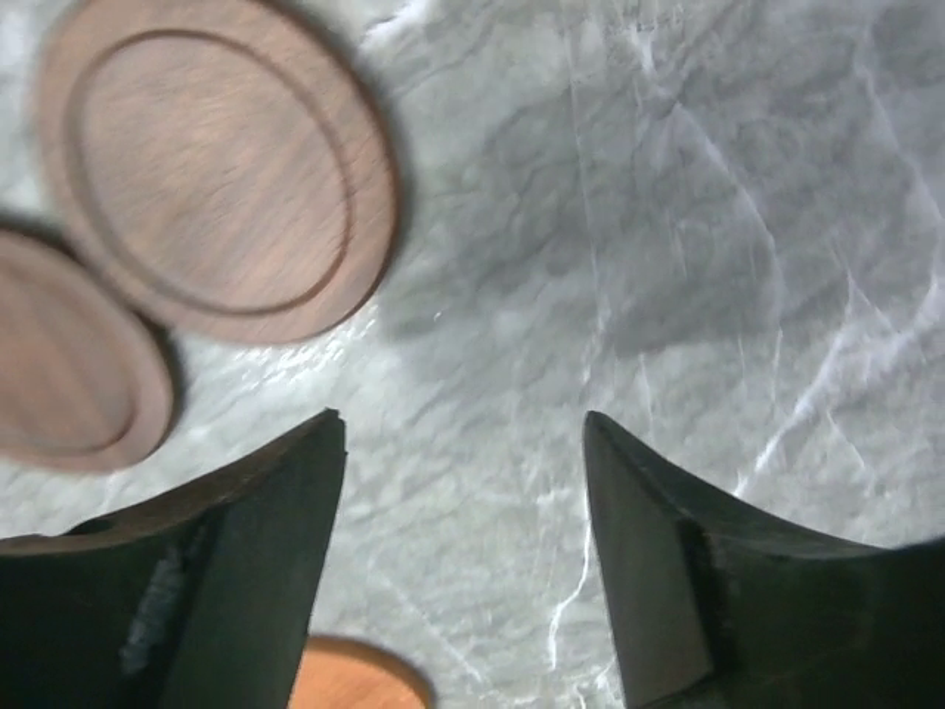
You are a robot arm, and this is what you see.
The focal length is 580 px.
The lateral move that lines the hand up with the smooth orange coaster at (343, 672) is 55 mm to the left.
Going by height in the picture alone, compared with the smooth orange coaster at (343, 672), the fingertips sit higher.
